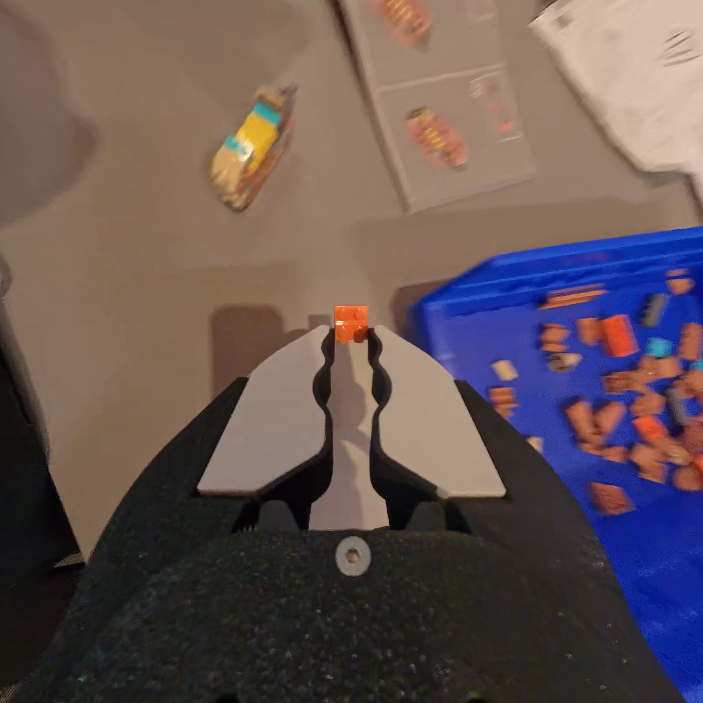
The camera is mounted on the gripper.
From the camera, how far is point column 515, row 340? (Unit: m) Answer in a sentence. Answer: Point column 515, row 340 is at a depth of 0.241 metres.
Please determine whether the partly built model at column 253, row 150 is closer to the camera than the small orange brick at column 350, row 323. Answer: no
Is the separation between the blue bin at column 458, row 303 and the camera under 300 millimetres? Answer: yes
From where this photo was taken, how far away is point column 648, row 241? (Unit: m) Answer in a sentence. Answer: Looking through the camera, point column 648, row 241 is about 0.146 metres away.
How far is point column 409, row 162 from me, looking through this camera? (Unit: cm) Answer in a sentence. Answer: The camera sees point column 409, row 162 at a depth of 23.6 centimetres.
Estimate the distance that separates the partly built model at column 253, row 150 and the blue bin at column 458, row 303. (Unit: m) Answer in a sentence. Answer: The direct distance between the partly built model at column 253, row 150 and the blue bin at column 458, row 303 works out to 0.159 metres.
